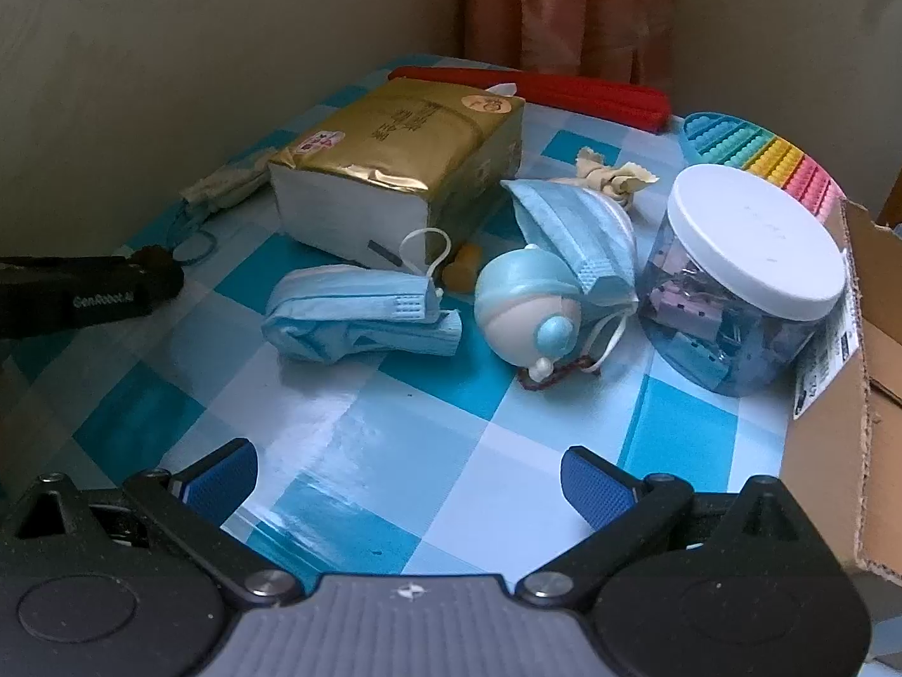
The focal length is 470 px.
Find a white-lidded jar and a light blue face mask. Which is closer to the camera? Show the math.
White-lidded jar: pixel (742, 275), depth ≈ 14.7 cm
Light blue face mask: pixel (330, 312), depth ≈ 18.6 cm
Depths: 14.7 < 18.6
Answer: white-lidded jar
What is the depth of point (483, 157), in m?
0.23
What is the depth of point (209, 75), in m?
0.28
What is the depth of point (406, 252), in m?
0.22
